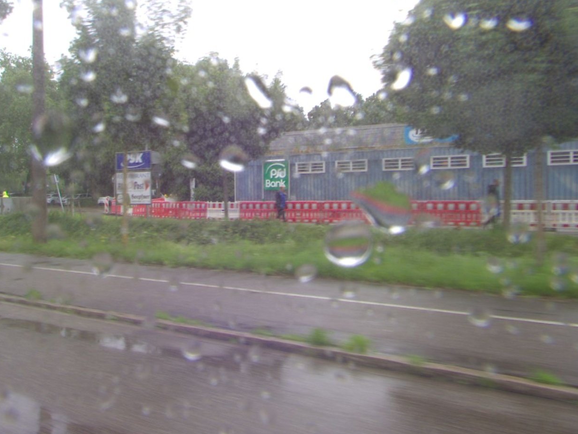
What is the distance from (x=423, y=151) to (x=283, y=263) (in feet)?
78.6

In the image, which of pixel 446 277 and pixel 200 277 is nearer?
pixel 446 277

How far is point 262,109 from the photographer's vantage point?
17.9 metres

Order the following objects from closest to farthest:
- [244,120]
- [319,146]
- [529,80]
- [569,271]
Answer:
[529,80], [569,271], [244,120], [319,146]

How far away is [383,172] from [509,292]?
81.2 ft

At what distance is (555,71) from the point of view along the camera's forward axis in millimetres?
7263

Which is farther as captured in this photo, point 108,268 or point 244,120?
point 244,120

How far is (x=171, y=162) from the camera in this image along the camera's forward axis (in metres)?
41.0

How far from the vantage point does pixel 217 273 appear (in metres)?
8.88

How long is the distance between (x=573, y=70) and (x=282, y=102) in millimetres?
12813

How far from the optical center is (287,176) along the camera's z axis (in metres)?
34.0

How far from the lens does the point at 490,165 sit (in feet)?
96.0

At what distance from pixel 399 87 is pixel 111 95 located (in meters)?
6.26

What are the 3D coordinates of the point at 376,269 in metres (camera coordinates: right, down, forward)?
(1.47, 0.86, 8.26)

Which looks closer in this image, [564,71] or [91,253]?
[564,71]

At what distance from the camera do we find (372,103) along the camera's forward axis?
65.2 meters

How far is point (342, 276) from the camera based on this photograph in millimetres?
8232

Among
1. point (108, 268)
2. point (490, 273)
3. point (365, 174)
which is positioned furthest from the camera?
point (365, 174)

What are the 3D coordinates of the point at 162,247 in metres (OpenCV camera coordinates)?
(-3.20, 0.75, 11.47)

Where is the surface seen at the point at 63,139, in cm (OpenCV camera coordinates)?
(-1089, -361, 2114)

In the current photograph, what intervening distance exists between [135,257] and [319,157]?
79.7 ft

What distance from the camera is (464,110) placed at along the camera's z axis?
25.1 feet

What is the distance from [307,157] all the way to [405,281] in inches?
1031
